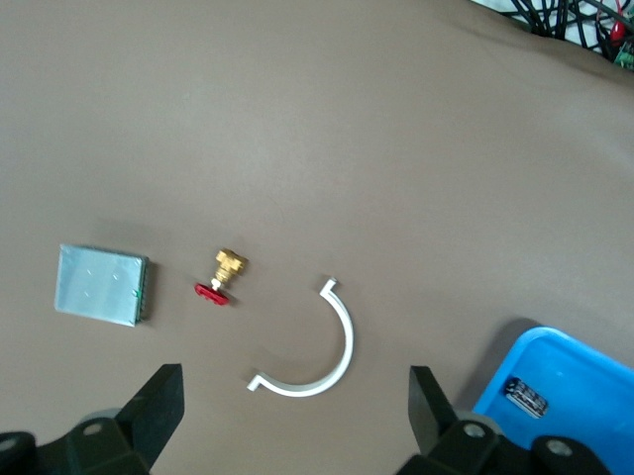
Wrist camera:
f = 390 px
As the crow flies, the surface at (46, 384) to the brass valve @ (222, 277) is 0.361m.
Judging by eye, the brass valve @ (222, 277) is 0.542m from the camera.
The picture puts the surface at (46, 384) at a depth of 0.614m.
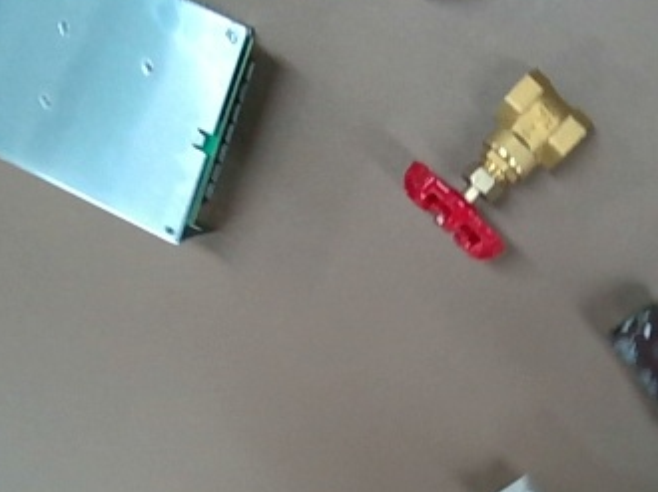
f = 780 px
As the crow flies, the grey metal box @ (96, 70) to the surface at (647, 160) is 0.238m.
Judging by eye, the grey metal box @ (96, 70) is 0.351m from the camera.
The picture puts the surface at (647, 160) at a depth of 0.321m.
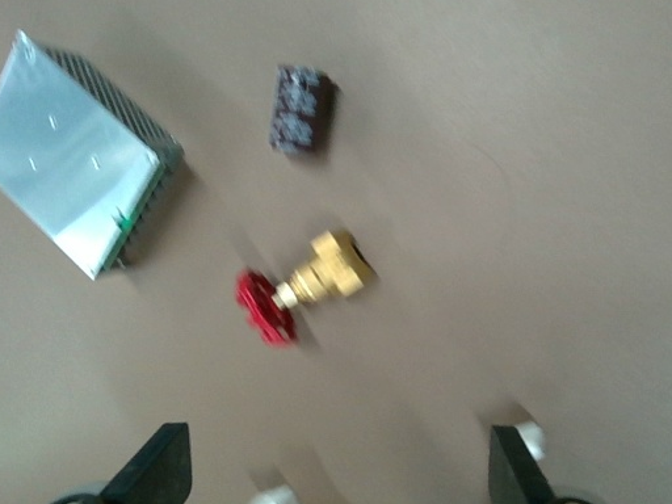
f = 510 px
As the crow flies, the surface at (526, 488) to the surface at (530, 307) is 0.183m.
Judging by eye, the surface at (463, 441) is 0.306m from the camera.
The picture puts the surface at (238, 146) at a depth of 0.335m.
